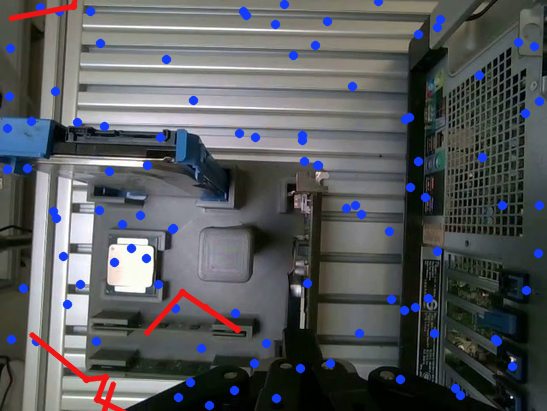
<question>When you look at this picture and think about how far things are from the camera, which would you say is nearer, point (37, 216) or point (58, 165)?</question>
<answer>point (58, 165)</answer>
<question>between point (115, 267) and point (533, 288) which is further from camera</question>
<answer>point (115, 267)</answer>
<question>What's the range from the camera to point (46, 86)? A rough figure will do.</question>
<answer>13 inches</answer>
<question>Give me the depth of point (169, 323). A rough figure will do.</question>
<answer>12 inches</answer>
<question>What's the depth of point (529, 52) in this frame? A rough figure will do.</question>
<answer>7 inches</answer>
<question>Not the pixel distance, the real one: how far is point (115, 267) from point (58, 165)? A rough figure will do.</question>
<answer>6 inches</answer>
